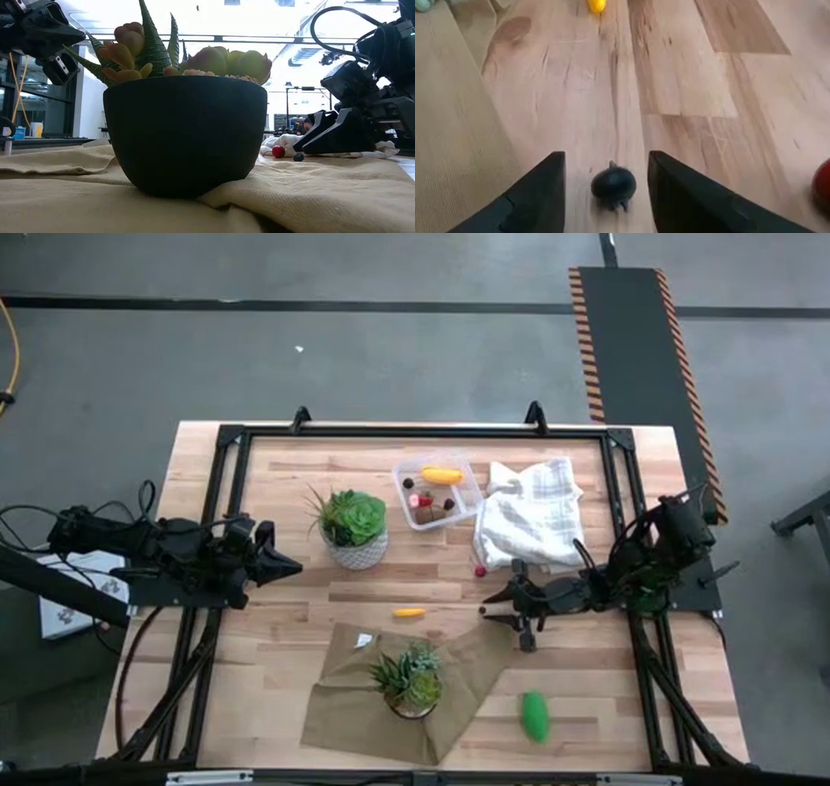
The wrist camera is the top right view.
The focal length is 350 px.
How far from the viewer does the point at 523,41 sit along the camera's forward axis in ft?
0.59

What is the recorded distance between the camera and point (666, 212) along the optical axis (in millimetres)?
92

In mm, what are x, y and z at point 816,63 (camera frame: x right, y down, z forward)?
(102, -29, 195)

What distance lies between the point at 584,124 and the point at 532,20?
85mm

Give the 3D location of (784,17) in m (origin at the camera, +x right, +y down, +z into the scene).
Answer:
(0.100, -0.062, 0.225)

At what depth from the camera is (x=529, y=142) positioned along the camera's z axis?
5.26 inches

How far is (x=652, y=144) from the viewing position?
0.463 ft

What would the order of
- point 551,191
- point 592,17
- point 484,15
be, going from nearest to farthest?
1. point 551,191
2. point 484,15
3. point 592,17

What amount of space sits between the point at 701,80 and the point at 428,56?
0.434 feet

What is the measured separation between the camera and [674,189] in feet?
0.28

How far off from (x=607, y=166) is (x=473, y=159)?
0.05m

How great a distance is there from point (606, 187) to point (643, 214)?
0.02 metres

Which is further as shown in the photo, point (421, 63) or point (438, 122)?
point (421, 63)

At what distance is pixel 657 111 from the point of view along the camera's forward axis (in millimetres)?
155

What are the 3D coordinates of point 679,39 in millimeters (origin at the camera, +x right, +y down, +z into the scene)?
(31, -43, 195)

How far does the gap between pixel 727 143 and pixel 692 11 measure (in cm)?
10.5

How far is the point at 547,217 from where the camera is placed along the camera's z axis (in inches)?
2.85

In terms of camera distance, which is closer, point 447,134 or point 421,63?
point 447,134

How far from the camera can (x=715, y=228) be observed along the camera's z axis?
0.221 ft

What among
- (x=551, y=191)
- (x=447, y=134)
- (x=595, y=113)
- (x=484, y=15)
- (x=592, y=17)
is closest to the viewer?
(x=551, y=191)

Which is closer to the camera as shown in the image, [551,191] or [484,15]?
[551,191]

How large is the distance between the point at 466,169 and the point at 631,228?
0.06 metres

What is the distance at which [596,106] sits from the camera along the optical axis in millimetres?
152
